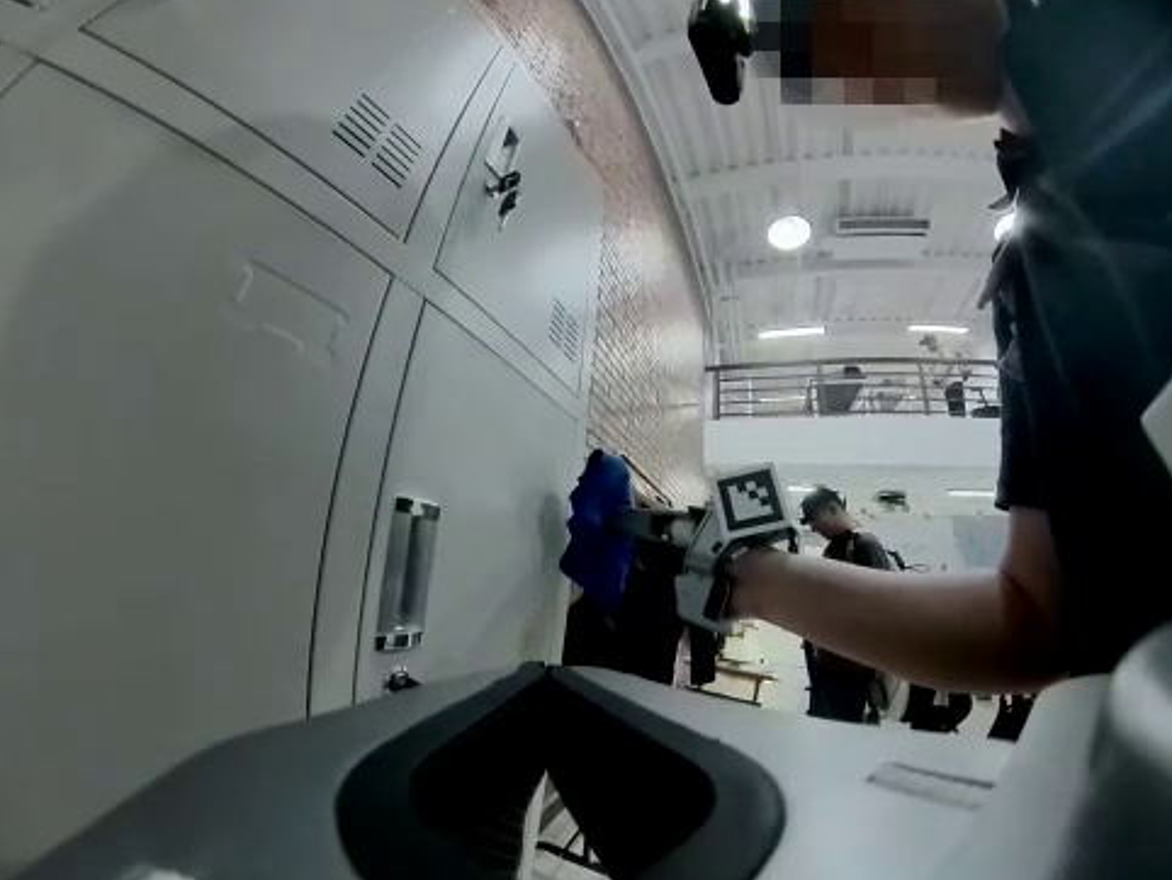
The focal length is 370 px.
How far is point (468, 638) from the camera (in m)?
0.296
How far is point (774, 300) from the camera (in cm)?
458.3
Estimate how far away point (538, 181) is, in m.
0.384
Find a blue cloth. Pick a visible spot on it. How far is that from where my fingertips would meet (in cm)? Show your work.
Where the fingertips would meet: pixel (570, 659), depth ~ 11.0 cm
Blue cloth: pixel (596, 557), depth ~ 40.4 cm
Ahead = object depth - fingertip depth = 40.4 - 11.0 = 29.4 cm
Right of the fingertips ~ 5.0 cm
Down from the fingertips ~ 2.1 cm
Straight-line distance = sqrt(ahead**2 + right**2 + down**2) = sqrt(29.4**2 + 5.0**2 + 2.1**2) = 29.9 cm
